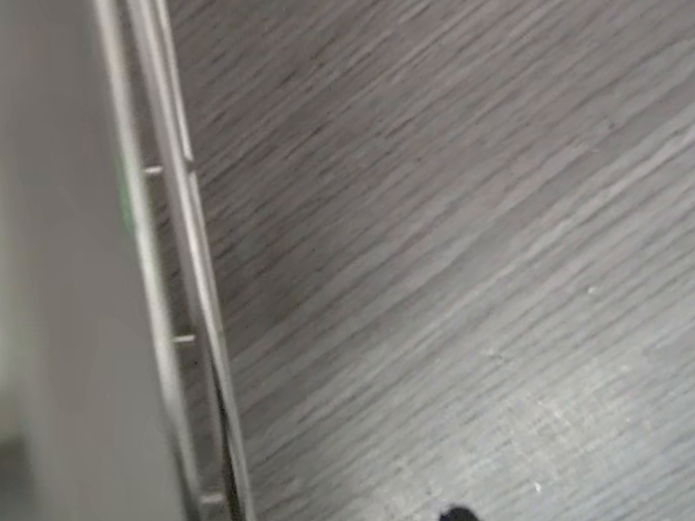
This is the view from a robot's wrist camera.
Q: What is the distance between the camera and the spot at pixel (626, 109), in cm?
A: About 13.7 cm.
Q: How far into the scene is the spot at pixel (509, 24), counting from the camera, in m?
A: It's about 0.134 m away.
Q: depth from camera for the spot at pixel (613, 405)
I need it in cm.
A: The spot at pixel (613, 405) sits about 15.4 cm away.
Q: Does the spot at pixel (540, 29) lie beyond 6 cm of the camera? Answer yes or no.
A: yes
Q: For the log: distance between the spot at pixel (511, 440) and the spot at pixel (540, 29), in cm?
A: They're about 8.2 cm apart.
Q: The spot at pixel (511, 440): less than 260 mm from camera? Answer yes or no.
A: yes
